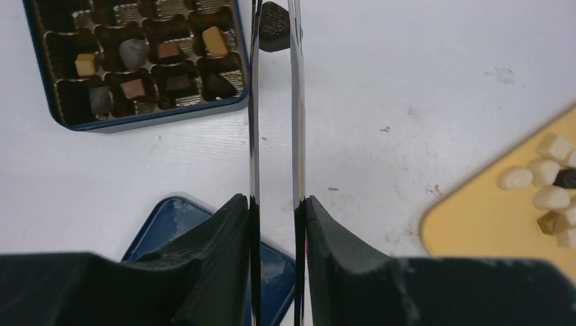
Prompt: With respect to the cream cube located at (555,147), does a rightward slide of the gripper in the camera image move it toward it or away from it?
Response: toward it

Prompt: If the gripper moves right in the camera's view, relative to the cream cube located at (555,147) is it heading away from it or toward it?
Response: toward it

